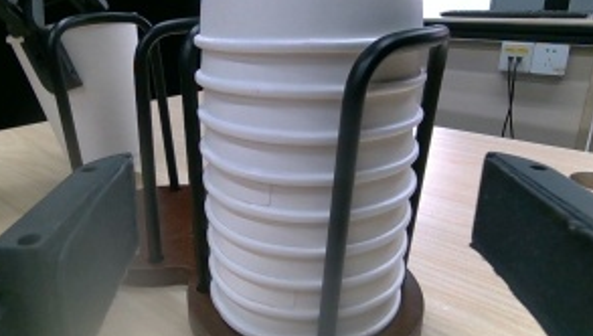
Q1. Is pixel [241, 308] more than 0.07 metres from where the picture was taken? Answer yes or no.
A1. yes

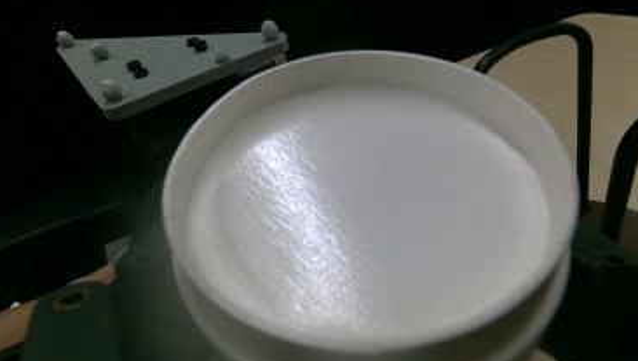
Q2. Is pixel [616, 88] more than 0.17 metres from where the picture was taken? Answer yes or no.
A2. yes

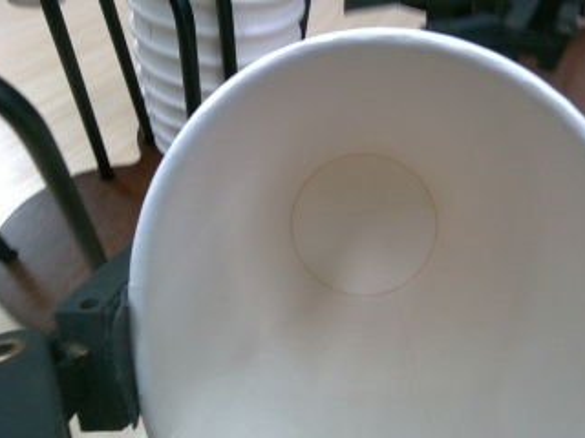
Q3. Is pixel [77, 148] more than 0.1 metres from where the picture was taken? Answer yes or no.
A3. yes

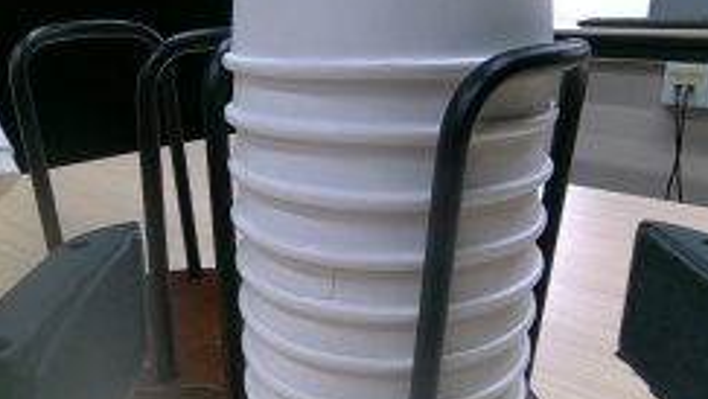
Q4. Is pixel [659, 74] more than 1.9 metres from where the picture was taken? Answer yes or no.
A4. no

